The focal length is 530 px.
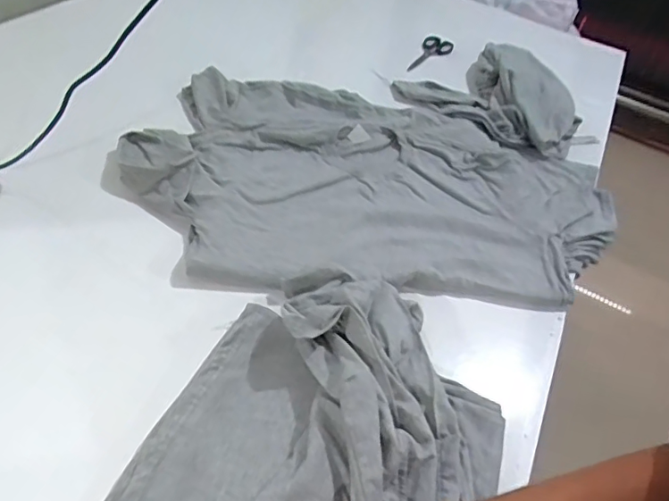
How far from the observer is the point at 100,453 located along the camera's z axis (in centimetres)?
59.6

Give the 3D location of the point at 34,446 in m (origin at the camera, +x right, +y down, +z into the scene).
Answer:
(-0.329, 0.214, 0.585)

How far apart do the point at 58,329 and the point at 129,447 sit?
6.58 inches

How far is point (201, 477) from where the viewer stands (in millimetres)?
546

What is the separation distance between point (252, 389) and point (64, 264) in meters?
0.313

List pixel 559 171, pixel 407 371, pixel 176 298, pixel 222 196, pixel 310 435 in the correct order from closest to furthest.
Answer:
pixel 310 435, pixel 407 371, pixel 176 298, pixel 222 196, pixel 559 171

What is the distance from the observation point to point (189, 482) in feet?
1.770

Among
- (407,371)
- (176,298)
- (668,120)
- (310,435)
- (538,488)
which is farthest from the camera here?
(668,120)

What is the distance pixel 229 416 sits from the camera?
1.943 feet

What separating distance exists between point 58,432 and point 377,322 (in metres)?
0.381

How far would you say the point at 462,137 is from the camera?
0.982 meters

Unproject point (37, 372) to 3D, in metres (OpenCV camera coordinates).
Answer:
(-0.342, 0.141, 0.614)

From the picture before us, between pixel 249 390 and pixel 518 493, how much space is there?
31.5cm

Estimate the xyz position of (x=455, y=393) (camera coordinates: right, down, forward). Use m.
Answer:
(0.145, 0.171, 0.630)

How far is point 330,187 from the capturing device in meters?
0.870

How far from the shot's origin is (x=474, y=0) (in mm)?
1751

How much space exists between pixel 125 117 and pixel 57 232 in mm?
350

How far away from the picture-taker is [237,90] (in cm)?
104.3

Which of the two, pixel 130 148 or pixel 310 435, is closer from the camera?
pixel 310 435

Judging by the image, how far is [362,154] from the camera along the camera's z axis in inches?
36.50

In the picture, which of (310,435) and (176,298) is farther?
(176,298)

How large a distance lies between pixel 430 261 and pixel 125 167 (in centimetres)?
49.5
